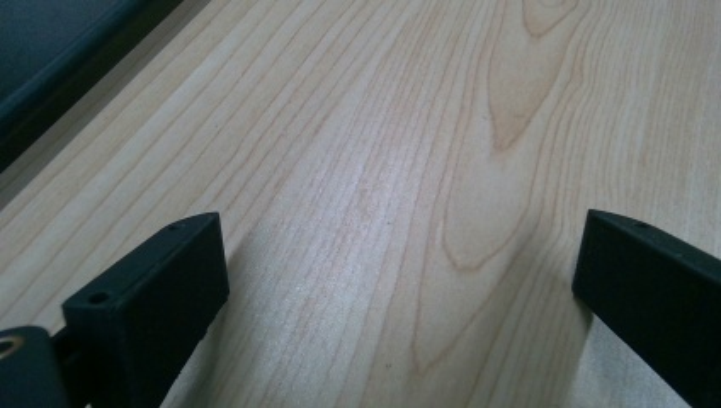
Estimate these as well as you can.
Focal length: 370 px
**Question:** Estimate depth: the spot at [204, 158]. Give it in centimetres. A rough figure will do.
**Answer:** 14 centimetres

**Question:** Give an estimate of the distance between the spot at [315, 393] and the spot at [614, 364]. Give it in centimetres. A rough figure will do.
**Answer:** 9 centimetres

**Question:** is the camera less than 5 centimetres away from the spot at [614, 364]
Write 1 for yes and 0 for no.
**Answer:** 0

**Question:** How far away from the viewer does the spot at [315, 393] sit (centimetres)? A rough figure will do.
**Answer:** 11 centimetres

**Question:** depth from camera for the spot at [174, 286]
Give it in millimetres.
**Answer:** 72 millimetres

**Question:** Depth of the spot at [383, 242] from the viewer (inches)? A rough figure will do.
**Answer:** 5 inches

